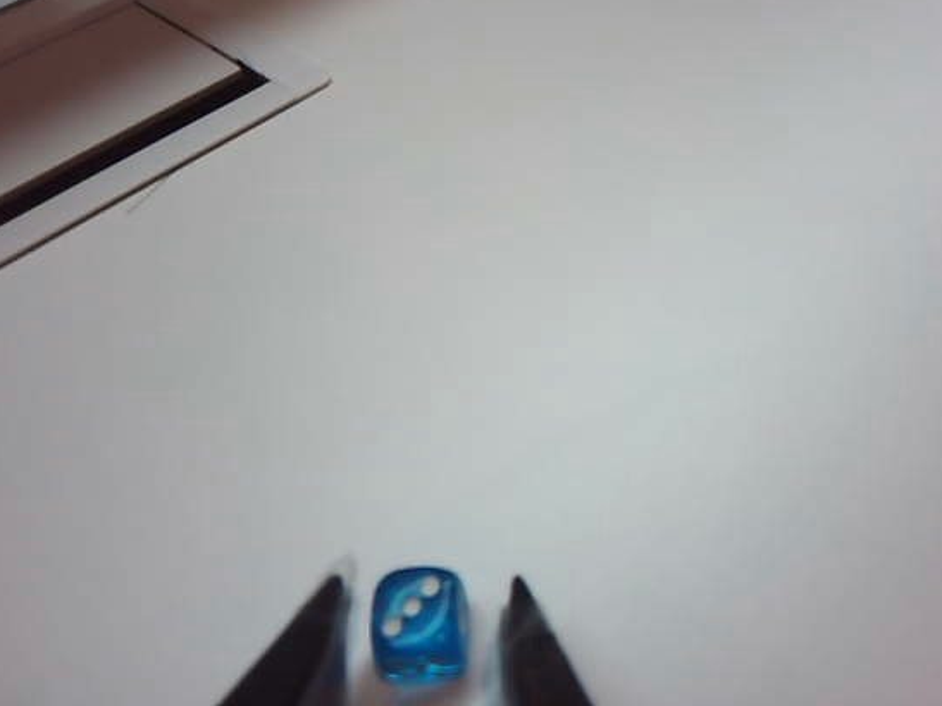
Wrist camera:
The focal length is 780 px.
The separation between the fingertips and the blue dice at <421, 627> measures 0.2 in.
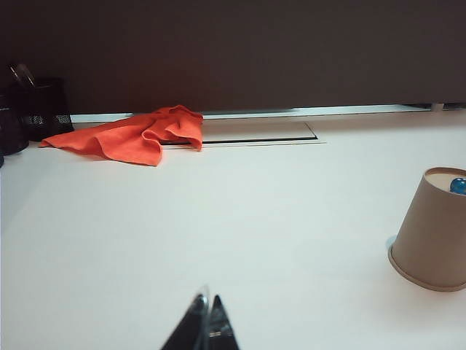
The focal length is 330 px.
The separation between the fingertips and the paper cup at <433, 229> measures 10.3 in.
